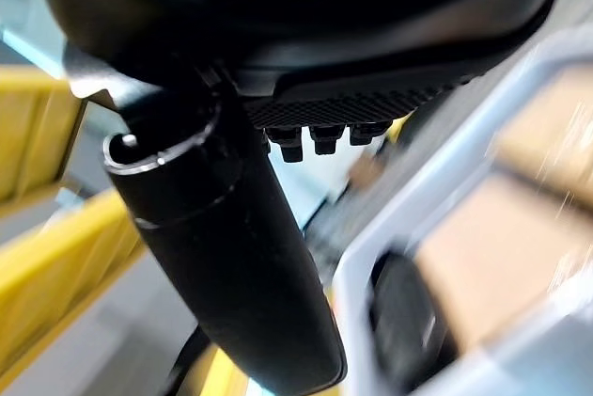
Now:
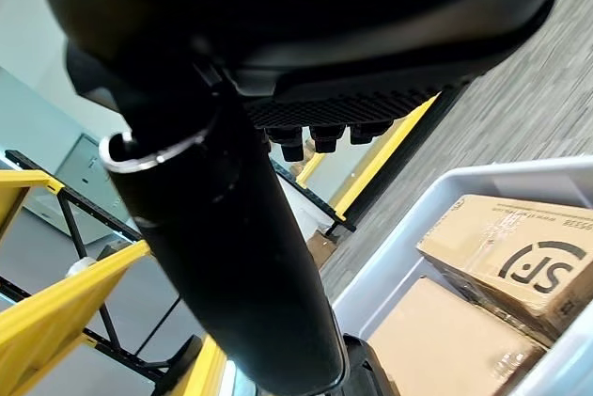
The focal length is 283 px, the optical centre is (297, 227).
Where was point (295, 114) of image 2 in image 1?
on the gripper
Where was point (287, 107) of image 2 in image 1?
on the gripper
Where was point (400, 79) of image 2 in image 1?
on the gripper
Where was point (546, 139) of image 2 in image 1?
out of view
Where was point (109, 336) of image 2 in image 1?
hidden
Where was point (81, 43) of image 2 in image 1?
on the gripper
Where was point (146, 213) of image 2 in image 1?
on the gripper
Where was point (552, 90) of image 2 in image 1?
out of view
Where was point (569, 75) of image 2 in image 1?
out of view
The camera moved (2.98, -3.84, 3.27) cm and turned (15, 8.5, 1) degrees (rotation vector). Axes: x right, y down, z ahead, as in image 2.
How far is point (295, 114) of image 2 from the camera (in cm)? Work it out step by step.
Same point in image 1: it moves with the camera, so can't triangulate
Depth by eye ≈ 6.7 cm
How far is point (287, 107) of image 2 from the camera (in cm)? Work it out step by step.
Same point in image 1: it moves with the camera, so can't triangulate
Depth by eye ≈ 6.3 cm
